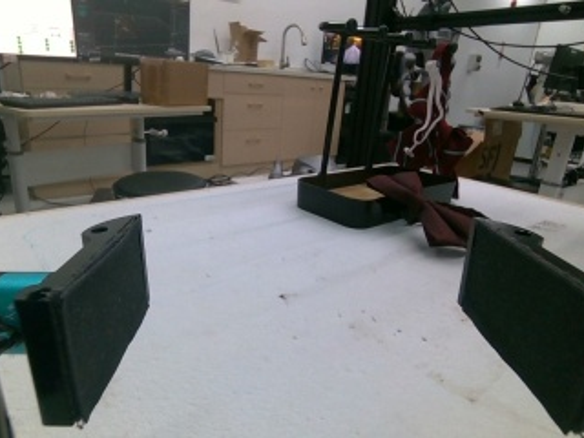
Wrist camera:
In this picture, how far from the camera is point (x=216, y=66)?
It's roughly 2575 millimeters from the lens.
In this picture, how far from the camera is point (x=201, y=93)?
It's roughly 1661 millimeters from the lens.
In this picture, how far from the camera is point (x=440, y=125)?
It's roughly 511 millimeters from the lens.
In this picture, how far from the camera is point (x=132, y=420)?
It's roughly 157 millimeters from the lens.
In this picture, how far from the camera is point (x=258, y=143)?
It's roughly 3014 millimeters from the lens.
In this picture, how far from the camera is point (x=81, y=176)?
It's roughly 1789 millimeters from the lens.
